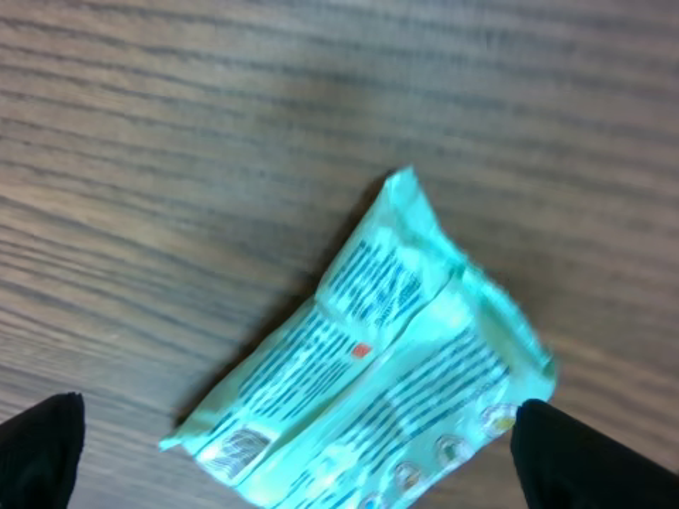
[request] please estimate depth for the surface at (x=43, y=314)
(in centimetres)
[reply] approx. 15.8 cm
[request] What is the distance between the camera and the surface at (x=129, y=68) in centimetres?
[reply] approx. 13.7 cm
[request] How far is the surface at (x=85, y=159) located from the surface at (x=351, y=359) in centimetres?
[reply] approx. 10.8 cm
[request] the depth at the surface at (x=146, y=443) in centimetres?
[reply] approx. 17.4 cm
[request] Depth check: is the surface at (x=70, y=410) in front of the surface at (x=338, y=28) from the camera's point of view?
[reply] yep
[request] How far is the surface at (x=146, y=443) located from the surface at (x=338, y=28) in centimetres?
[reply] approx. 16.5 cm
